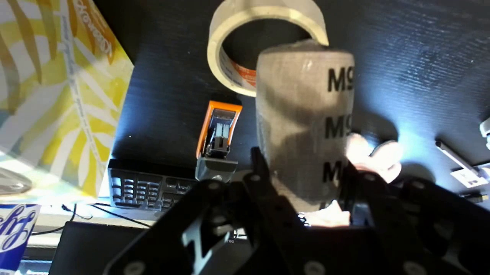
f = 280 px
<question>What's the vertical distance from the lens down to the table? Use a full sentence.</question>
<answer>The camera is 0.188 m above the table.</answer>
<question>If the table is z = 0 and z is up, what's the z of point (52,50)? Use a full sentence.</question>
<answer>Point (52,50) is 0.065 m above the table.</answer>
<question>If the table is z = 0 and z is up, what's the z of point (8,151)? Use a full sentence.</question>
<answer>Relative to the table, the height of point (8,151) is 0.128 m.</answer>
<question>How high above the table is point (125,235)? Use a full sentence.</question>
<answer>Point (125,235) is 0.095 m above the table.</answer>
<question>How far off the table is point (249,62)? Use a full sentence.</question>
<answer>Point (249,62) is 0.000 m above the table.</answer>
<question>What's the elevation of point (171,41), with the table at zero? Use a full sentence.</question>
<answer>Measured up from the table, point (171,41) is at 0.000 m.</answer>
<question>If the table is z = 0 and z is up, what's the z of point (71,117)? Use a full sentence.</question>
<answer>Point (71,117) is 0.091 m above the table.</answer>
